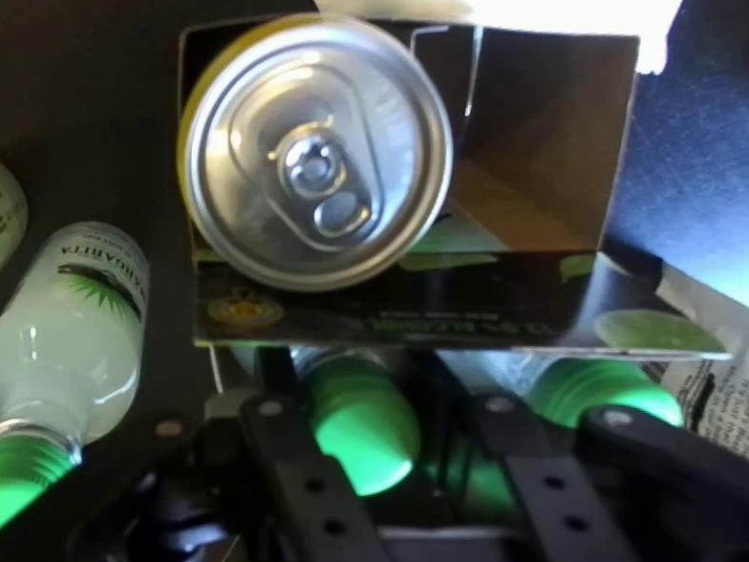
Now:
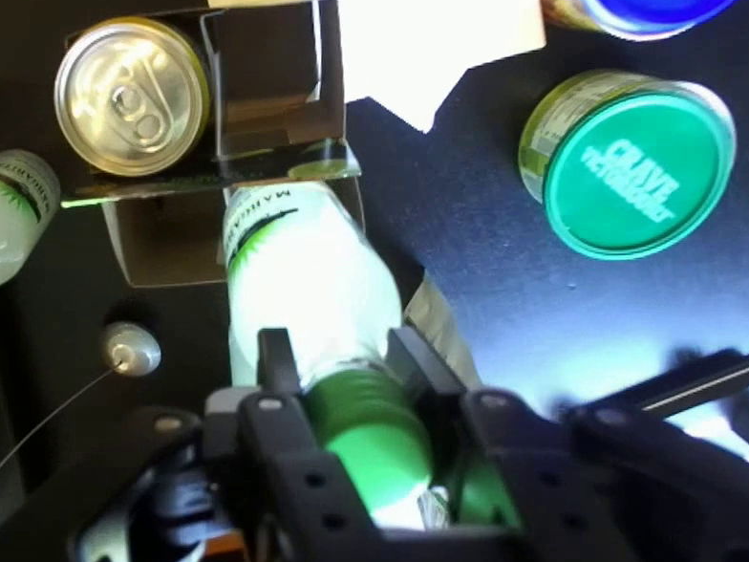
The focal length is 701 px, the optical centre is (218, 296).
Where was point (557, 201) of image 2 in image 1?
out of view
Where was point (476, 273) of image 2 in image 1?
[736, 250]
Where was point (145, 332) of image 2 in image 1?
hidden
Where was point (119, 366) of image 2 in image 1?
hidden
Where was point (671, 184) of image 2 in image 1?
out of view
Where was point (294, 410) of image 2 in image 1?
on the gripper
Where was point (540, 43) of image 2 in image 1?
out of view
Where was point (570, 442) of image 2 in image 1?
on the gripper
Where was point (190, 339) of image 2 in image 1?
hidden
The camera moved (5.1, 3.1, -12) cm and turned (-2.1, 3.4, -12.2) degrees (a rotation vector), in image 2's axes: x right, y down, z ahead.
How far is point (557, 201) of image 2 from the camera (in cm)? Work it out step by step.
In image 1: out of view, so can't triangulate
Estimated depth ≈ 36.6 cm
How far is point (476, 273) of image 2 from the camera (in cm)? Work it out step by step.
In image 1: (736, 250)
Lens distortion: small
With the camera's turn undone = (736, 250) rotated by (2.1, -3.4, 12.2) degrees = (675, 329)
Shift in x = 675 - 476 = 199 px
Pixels from centre = 675 - 218 = 457 px
Depth = (focal length * move right - pixels from centre * move ahead) / shift = (701 * 5.1 - 457 * (-12)) / 199 = (3575.1 - (-5484)) / 199 = 9059.1 / 199 = 45.5 cm
